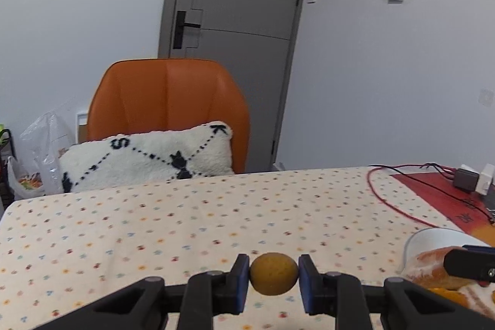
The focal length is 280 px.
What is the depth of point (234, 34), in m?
1.545
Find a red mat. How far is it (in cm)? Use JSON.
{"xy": [432, 195], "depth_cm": 53.5}
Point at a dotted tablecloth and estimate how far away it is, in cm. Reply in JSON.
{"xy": [165, 229], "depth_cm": 32.0}
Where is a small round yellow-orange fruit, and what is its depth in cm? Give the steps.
Location: (274, 273)
Edge pixels: (274, 252), (274, 295)
Span in the image = 295 - 252 = 43 px
Actual span ~ 2.3 cm
Distance = focal length * actual span / span in the image = 280 * 2.3 / 43 = 15.0 cm
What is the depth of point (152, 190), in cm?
39.1
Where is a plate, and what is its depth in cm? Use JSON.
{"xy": [427, 237], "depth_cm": 32.6}
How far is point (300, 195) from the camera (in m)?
0.444
